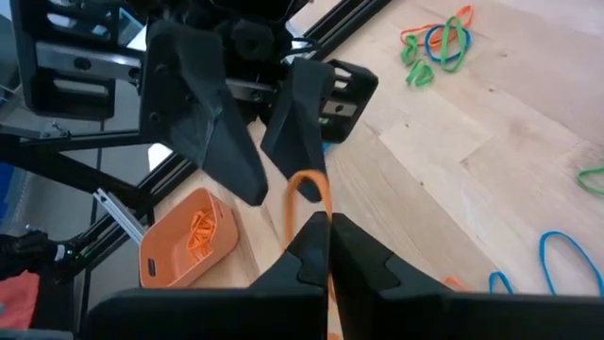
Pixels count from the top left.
What is the longest dimension of the orange basket at 190,240?
Answer:
around 0.165 meters
At what distance from the camera does the orange basket at 190,240 appear?
Answer:
around 0.492 meters
